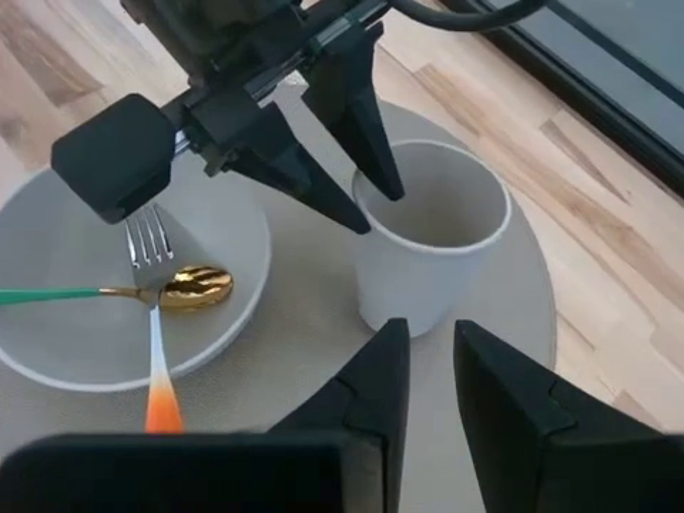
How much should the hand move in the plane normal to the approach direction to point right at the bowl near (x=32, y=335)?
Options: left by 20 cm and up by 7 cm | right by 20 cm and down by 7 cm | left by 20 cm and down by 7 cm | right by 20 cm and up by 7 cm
left by 20 cm and down by 7 cm
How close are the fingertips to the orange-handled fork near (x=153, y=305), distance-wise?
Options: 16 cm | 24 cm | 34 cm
24 cm
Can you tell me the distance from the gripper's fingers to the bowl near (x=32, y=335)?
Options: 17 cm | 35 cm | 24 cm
24 cm
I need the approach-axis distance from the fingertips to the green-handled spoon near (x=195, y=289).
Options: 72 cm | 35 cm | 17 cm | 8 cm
17 cm
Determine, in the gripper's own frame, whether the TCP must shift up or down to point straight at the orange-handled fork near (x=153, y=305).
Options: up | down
down
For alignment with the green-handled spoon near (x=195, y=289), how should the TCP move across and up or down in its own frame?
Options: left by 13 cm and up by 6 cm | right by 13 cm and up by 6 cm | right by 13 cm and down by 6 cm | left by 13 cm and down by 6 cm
left by 13 cm and down by 6 cm
